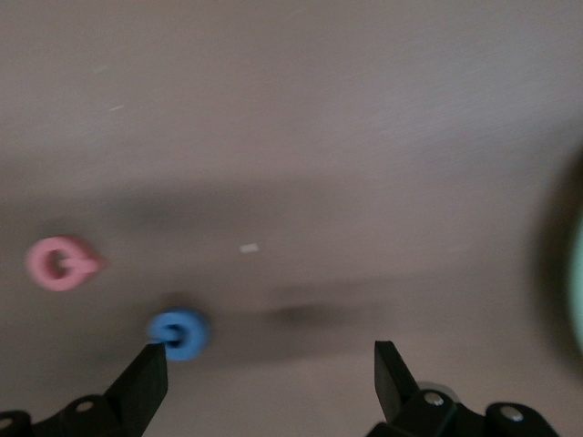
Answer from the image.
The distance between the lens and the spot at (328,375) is twenty-two centimetres.
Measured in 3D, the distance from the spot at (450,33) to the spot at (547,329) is eighteen centimetres.
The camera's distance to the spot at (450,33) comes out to eighteen centimetres.
